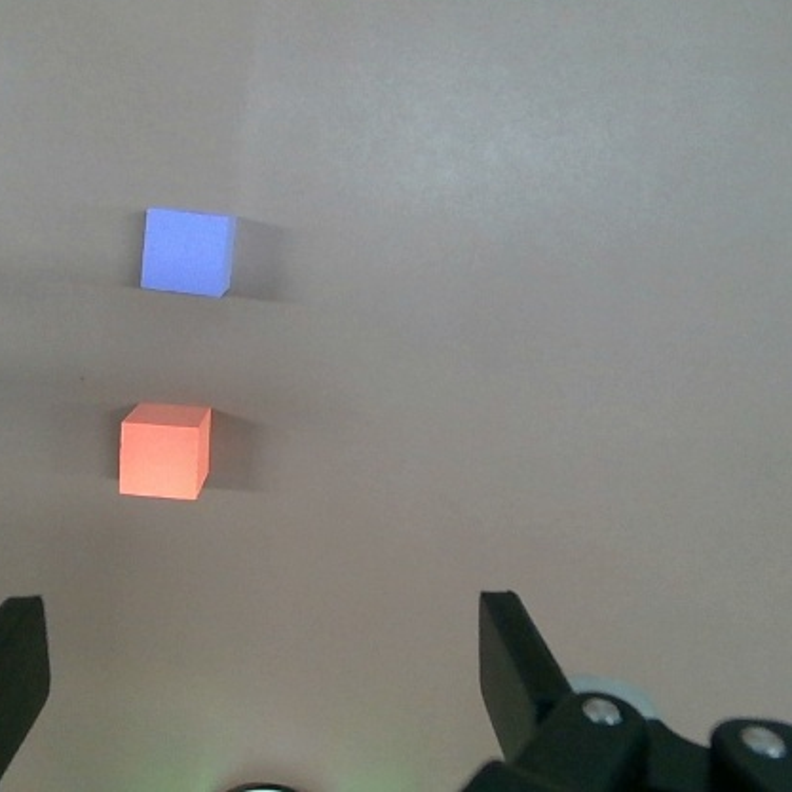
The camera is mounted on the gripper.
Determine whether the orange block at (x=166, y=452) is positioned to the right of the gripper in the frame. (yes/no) No.
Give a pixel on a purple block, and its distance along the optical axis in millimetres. (x=188, y=251), 540 millimetres
